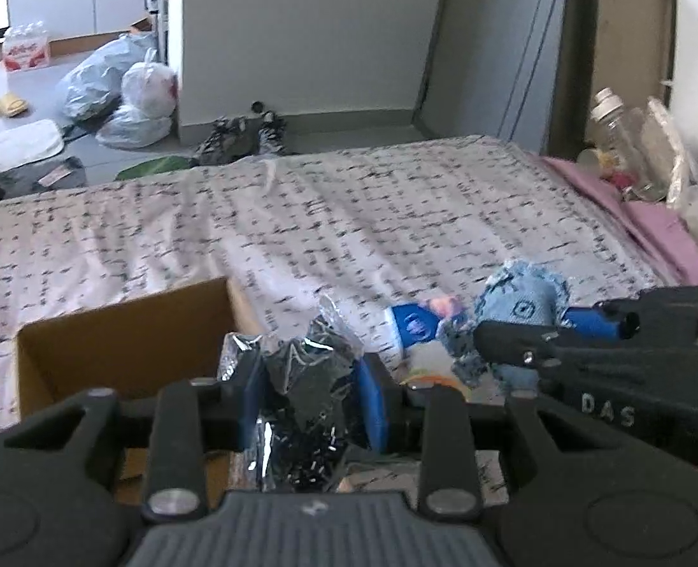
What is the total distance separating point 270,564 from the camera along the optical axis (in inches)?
1.97

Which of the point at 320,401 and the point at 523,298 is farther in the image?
the point at 523,298

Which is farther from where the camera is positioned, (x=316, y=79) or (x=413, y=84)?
(x=413, y=84)

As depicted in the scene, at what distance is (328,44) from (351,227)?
1.205 meters

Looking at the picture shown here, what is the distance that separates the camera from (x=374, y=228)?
1.803 ft

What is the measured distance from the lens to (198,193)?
0.539m

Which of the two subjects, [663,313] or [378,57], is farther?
[378,57]

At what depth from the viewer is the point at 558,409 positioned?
0.091m

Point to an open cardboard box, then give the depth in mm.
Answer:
(122, 342), 298 mm

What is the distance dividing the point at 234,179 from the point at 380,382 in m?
0.495

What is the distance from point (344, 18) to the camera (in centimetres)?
143.4

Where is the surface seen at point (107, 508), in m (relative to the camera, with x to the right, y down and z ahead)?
(-0.033, 0.032, 0.055)

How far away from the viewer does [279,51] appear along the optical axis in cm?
142.9

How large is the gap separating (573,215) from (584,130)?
301 millimetres

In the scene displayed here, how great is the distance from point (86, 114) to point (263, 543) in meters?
1.674

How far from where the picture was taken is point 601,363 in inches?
5.18

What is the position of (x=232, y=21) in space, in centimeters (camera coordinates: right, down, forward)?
(-35.3, -81.3, 128.5)

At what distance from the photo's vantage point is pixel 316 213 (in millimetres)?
550
